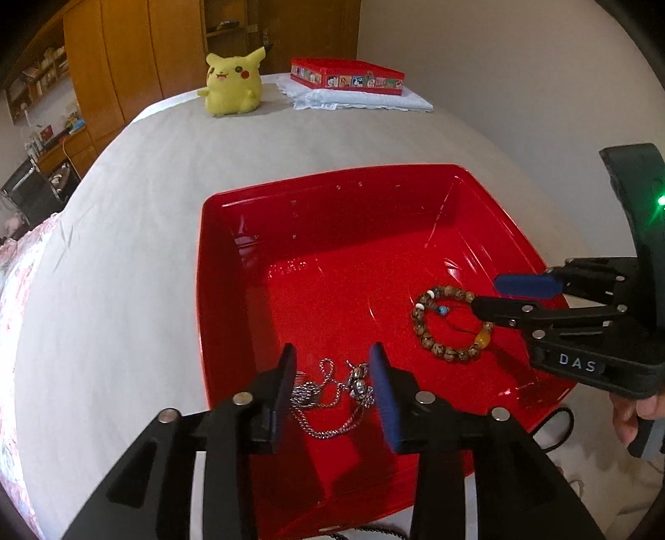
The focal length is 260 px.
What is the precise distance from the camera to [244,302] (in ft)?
0.660

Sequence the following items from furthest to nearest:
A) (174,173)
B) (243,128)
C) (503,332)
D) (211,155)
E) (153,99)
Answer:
(153,99) → (243,128) → (211,155) → (174,173) → (503,332)

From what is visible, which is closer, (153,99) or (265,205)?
(265,205)

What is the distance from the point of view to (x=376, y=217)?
250mm

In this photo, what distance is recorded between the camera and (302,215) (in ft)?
0.736

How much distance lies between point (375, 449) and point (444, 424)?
0.112 meters

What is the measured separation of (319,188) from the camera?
0.211 metres

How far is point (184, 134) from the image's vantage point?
1.350 feet

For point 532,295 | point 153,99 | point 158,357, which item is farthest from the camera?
point 153,99

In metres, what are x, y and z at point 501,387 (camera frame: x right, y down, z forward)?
(0.143, 0.097, 0.164)

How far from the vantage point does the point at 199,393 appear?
15.4 centimetres

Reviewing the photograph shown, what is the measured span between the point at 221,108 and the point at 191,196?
302mm

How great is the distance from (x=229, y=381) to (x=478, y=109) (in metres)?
1.429

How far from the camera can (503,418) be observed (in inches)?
2.15

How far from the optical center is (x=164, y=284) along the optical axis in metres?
0.206

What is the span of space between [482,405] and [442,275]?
0.410 ft

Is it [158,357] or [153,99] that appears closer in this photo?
[158,357]

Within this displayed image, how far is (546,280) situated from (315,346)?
0.581ft

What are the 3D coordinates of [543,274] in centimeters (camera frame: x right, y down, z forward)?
(15.3, 0.1, 14.0)

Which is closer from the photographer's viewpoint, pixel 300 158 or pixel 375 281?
pixel 375 281

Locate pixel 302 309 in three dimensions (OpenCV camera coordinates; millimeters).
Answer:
(-24, 31, 203)

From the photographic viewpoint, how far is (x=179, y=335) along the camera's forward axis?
0.589ft

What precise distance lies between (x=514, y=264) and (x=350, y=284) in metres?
0.153
